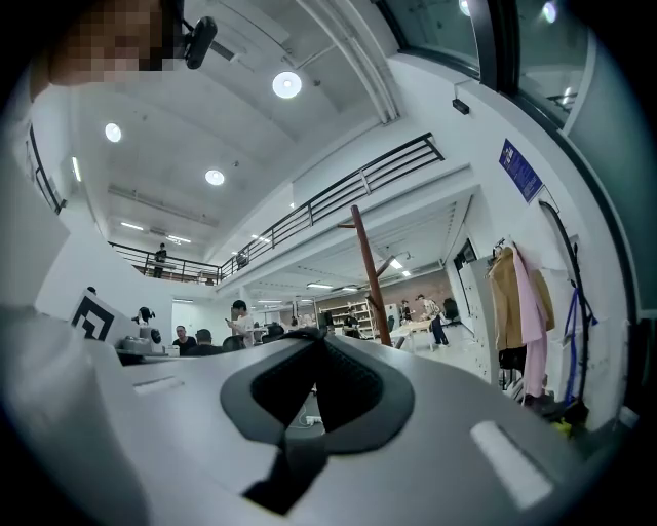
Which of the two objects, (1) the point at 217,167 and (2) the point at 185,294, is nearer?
(1) the point at 217,167

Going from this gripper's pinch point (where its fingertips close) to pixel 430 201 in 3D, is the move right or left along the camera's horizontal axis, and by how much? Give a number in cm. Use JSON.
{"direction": "right", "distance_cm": 133.9}

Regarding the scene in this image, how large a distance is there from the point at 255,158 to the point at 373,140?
3.415 meters

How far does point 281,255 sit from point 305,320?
1.446m

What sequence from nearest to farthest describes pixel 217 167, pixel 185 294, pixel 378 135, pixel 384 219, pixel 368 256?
pixel 368 256
pixel 384 219
pixel 378 135
pixel 217 167
pixel 185 294

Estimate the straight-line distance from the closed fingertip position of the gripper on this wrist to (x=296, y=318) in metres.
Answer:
2.930

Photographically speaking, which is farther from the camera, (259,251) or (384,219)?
(259,251)

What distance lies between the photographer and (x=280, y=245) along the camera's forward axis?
10.728ft

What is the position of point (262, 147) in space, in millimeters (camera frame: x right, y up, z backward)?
(-1863, 3249, -3697)

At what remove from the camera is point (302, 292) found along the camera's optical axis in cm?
511.9

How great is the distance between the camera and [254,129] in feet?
10.472

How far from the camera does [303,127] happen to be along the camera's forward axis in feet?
11.414

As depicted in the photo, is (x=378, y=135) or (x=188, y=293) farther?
(x=188, y=293)

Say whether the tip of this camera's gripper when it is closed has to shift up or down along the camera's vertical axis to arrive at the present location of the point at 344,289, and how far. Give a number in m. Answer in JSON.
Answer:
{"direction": "down", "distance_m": 0.943}

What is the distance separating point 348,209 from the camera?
237.6cm

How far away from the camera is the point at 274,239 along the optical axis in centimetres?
390.7

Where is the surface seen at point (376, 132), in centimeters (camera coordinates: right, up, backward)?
(107.0, 278.6, -271.9)

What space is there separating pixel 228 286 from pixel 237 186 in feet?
11.266

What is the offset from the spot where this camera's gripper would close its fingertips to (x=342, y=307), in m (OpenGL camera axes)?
(0.549, -1.628, -5.208)

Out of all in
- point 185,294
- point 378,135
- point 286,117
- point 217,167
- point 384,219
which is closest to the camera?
point 384,219

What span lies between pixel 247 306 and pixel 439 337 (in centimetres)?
543.6

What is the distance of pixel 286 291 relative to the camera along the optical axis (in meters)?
4.945

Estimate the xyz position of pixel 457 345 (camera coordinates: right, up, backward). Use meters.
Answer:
(3.268, -2.148, -2.907)

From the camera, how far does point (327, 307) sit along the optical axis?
5558mm

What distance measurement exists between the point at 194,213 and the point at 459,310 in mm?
10779

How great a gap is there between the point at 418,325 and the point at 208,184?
7894 millimetres

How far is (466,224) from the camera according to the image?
2264 millimetres
